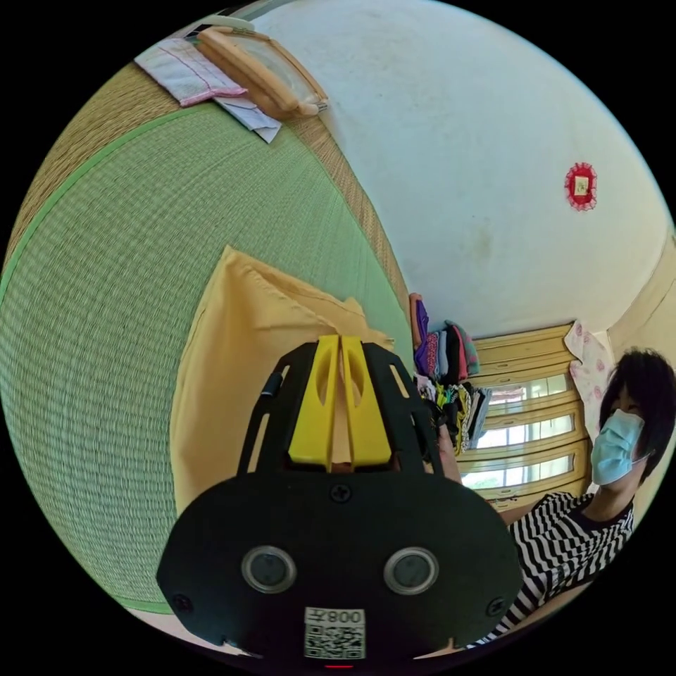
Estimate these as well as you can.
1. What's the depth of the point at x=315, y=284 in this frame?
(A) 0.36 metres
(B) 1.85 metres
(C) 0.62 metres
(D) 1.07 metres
A
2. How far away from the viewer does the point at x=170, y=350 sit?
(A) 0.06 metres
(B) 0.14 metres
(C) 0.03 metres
B
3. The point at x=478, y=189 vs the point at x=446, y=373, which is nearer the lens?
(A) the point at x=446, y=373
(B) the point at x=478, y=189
B
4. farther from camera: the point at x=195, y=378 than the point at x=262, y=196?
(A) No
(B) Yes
A
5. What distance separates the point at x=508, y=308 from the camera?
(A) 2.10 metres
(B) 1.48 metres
B
